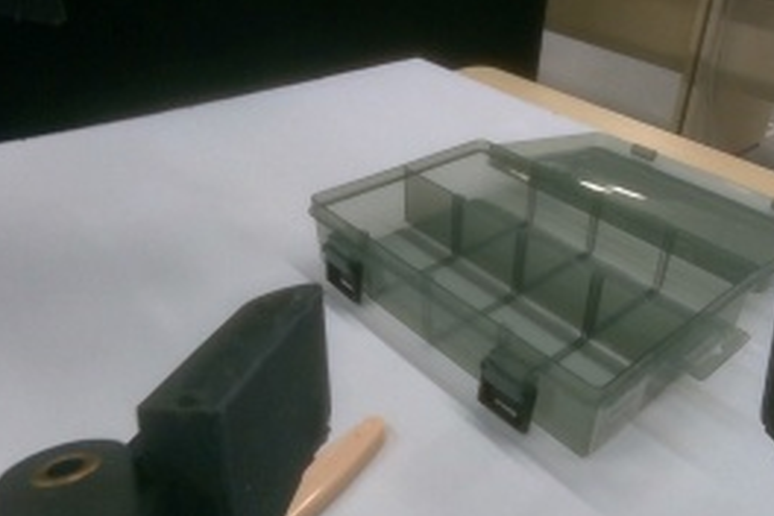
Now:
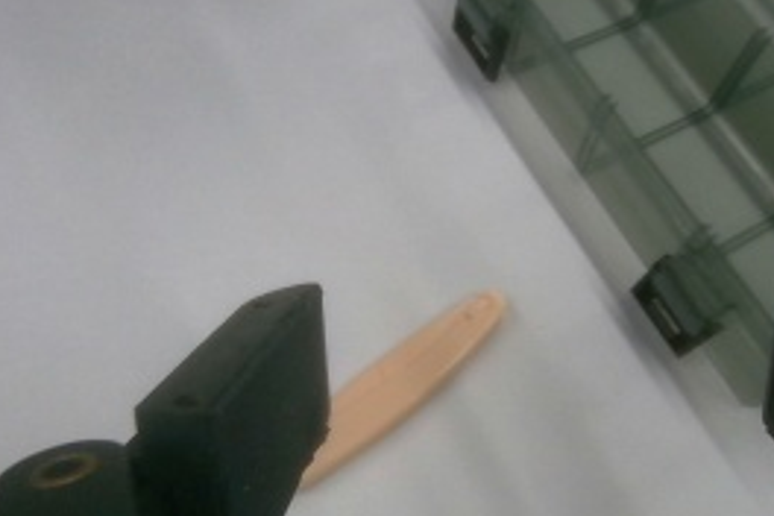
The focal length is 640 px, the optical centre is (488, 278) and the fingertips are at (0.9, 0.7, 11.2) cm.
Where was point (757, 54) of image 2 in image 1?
[525, 248]
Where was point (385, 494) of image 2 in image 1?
out of view
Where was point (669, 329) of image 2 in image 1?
[511, 416]
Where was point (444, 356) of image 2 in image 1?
[341, 463]
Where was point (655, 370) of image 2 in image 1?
[509, 450]
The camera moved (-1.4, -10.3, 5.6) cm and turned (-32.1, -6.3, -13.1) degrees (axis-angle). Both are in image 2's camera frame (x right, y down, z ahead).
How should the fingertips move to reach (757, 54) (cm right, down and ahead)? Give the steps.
In image 1: (525, 248)
Lens distortion: small
Corrected for the turn = (525, 248) rotated by (32.1, 6.3, 13.1) degrees = (669, -145)
Parallax in y = -145 − 54 = -199 px
Pixels from centre = -145 − 278 = -423 px
Depth = (focal length × move down − pixels from centre × move ahead) ÷ parallax = (640 × (-10.3) − (-423) × 5.6) ÷ (-199) = (-6592 − (-2368.8)) ÷ (-199) = -4223.2 ÷ (-199) = 21.2 cm
Right of the camera = (x − centre x) × depth ÷ focal length = (757 − 488) × 21.2 ÷ 640 = 8.9 cm
Down from the camera = (y − centre y) × depth ÷ focal length = (54 − 278) × 21.2 ÷ 640 = -7.4 cm
Offset = (right, down, depth) − fingertips = (8.9, -7.4, 21.2) − (0.9, 0.7, 11.2) = (8.0, -8.1, 10.0) cm
Between the fingers? no
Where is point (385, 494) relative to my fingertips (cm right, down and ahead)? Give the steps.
In image 1: out of view, so can't triangulate
Depth by eye ≈ 17.8 cm
Right of the camera = (x − centre x) × depth ÷ focal length = (385 − 488) × 17.8 ÷ 640 = -2.9 cm
Down from the camera = (y − centre y) × depth ÷ focal length = (494 − 278) × 17.8 ÷ 640 = 6.0 cm
Offset = (right, down, depth) − fingertips = (-2.9, 6.0, 17.8) − (0.9, 0.7, 11.2) = (-3.8, 5.3, 6.6) cm
Between the fingers? no
